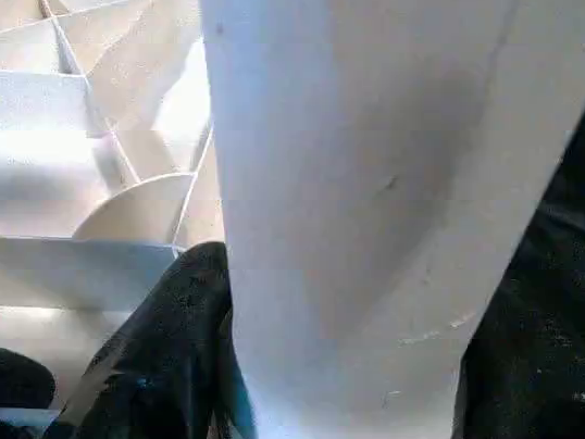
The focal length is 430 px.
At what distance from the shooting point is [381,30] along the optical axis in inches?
1.51

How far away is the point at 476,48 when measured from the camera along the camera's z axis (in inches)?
1.49

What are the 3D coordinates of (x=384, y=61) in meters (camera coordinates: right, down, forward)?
(0.008, -0.014, 0.040)

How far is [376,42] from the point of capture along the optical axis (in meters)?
0.039

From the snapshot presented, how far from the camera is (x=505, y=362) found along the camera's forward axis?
0.066 m

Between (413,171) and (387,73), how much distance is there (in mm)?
10

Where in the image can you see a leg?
[389,190]

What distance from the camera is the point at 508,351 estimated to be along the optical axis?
67 mm

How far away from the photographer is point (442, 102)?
4.0 centimetres

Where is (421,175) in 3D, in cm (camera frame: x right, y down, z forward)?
(1.3, -0.5, 4.5)

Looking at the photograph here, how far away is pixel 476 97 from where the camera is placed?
0.040 meters

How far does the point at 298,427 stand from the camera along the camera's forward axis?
7.1 cm

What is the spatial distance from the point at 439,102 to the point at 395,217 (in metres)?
0.013
